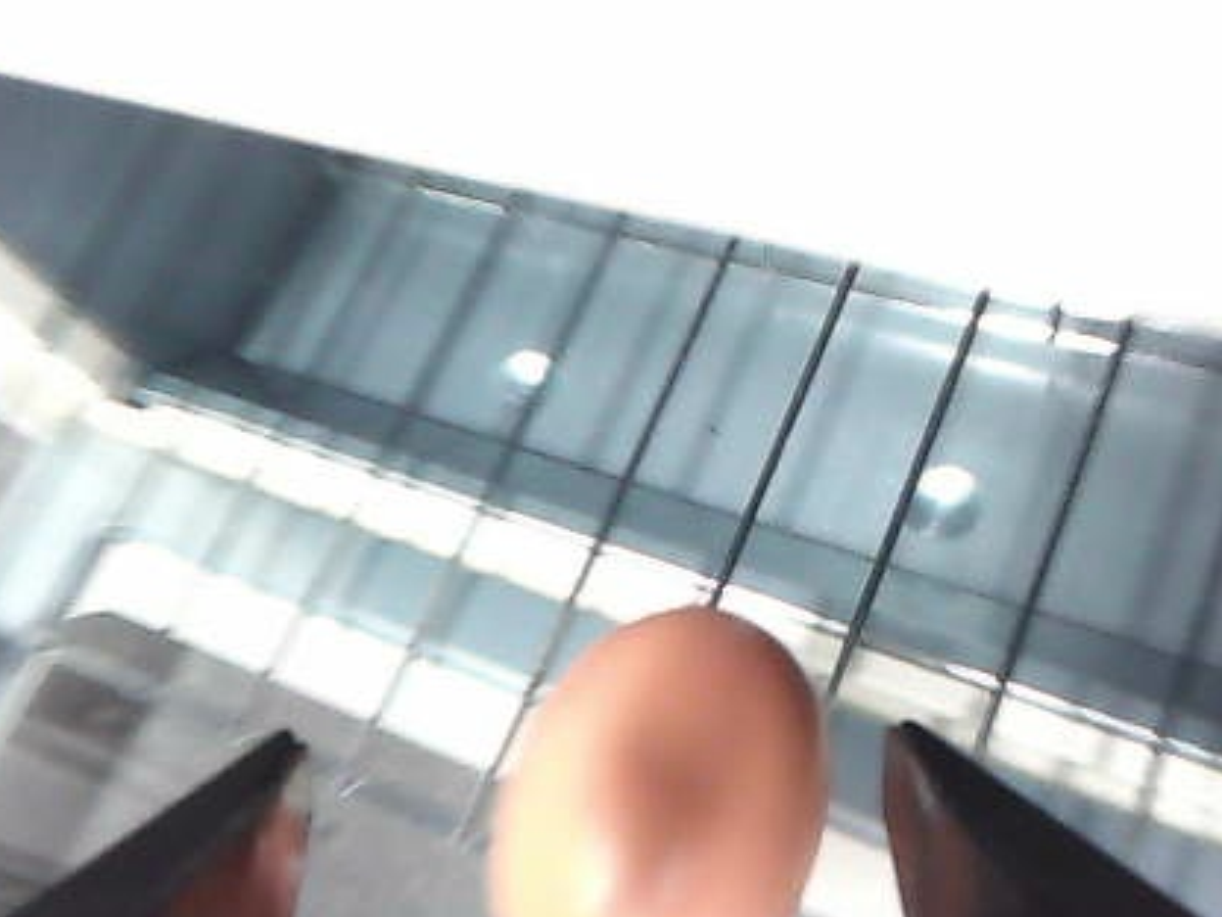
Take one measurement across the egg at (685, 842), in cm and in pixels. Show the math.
Actual size ≈ 4.1 cm
Edges: (508, 764), (800, 894)
Apparent size = √((800 − 508)² + (894 − 764)²) = 320 px
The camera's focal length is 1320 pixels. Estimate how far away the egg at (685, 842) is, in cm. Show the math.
Depth = focal length × actual size ÷ apparent size = 1320 × 4.1 ÷ 320 = 16.9 cm
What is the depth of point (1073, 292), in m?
0.083
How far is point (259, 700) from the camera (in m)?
0.317
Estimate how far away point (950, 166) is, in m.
0.083
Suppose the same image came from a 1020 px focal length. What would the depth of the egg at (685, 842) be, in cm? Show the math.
Depth = focal length × actual size ÷ apparent size = 1020 × 4.1 ÷ 320 = 13.1 cm
